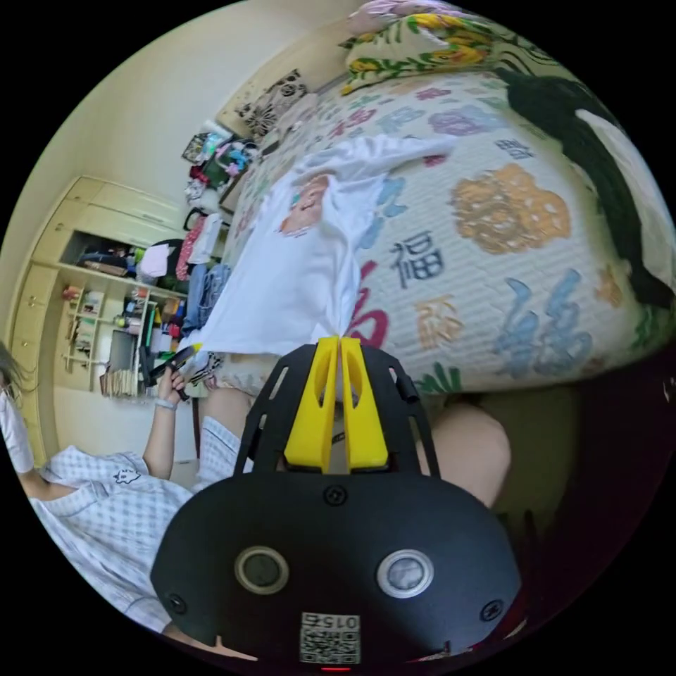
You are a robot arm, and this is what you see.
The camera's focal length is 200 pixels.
Measured in 3D, the distance from the spot at (462, 273) to the spot at (439, 280) is 31 millimetres.
In this image, the depth of the spot at (189, 405) is roughly 2085 millimetres.
The estimated depth of the spot at (439, 280) from the camera is 213 millimetres.
Of the spot at (423, 357) and the spot at (168, 245), the one with the larger depth is the spot at (168, 245).
The spot at (462, 273) sits 197 millimetres from the camera.
The spot at (464, 184) and the spot at (168, 245) sit about 2082 millimetres from each other.
